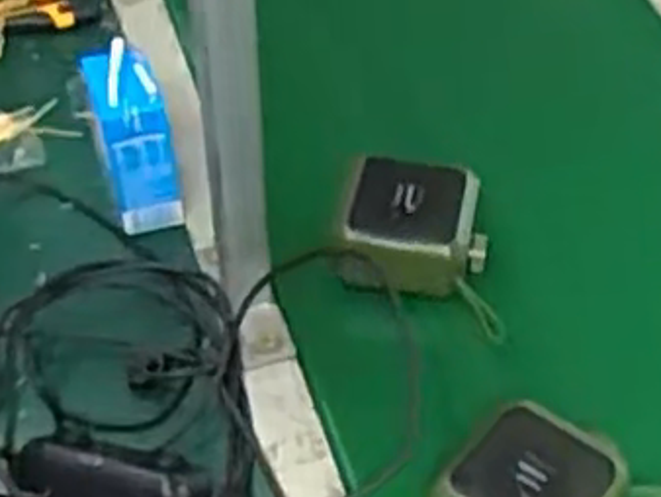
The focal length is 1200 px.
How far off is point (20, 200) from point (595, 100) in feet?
1.842

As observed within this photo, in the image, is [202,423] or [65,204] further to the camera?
[65,204]

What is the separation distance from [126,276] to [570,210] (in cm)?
50.3

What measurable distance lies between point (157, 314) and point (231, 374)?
6.9 cm

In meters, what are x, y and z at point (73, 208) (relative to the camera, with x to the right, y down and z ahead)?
(-0.179, -0.027, 0.869)

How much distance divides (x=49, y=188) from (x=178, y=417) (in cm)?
22.9

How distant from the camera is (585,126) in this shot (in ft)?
3.779

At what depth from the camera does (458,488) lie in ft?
2.146

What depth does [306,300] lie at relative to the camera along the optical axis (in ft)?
2.627

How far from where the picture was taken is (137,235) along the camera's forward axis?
84.3 cm

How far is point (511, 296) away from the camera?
1.127 m

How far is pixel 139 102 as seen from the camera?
0.791 metres

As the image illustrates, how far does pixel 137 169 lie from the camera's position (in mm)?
822

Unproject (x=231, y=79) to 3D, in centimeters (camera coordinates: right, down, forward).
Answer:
(-5.2, -9.0, 65.3)

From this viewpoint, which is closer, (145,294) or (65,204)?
(145,294)

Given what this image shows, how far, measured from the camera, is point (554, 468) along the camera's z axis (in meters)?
0.654

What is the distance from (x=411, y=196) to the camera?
792 millimetres

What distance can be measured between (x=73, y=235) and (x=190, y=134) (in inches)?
6.05

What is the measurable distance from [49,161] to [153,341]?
0.206 m

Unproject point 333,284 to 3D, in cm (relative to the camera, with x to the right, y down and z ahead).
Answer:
(0.2, 2.4, 79.7)
